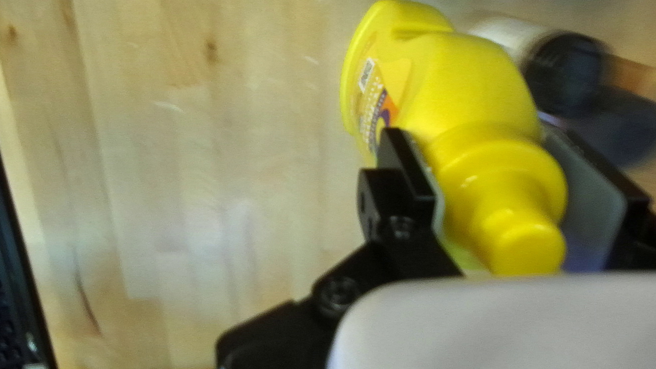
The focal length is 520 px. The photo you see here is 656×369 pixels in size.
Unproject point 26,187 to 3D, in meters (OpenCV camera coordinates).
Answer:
(-0.231, 0.003, 0.379)

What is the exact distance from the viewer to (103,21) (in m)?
0.34

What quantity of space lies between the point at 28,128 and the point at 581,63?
359mm

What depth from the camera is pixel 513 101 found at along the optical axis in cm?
16.8

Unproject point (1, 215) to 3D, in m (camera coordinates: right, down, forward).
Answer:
(-0.254, 0.025, 0.383)

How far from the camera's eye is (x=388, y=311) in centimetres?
9.1

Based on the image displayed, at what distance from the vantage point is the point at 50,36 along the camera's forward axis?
33.3 cm

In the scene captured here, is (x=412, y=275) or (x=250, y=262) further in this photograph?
(x=250, y=262)

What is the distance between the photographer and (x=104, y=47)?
1.124ft

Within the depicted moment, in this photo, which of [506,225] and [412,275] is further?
[506,225]

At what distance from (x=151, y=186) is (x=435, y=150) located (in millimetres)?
292

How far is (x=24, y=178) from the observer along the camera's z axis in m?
0.38

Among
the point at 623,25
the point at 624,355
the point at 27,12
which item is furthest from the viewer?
the point at 623,25

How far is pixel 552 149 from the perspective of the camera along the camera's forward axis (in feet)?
0.53

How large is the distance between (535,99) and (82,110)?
296 millimetres

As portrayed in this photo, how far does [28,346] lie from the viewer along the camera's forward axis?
1.457 feet

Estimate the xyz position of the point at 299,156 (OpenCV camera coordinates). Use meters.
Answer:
(-0.023, -0.022, 0.404)

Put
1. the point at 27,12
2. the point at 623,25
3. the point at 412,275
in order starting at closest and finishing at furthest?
the point at 412,275 < the point at 27,12 < the point at 623,25

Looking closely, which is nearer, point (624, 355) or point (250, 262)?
point (624, 355)

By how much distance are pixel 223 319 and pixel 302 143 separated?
0.588 feet

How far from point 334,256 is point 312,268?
22 mm

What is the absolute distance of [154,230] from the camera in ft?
1.35

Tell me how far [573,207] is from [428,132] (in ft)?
0.14
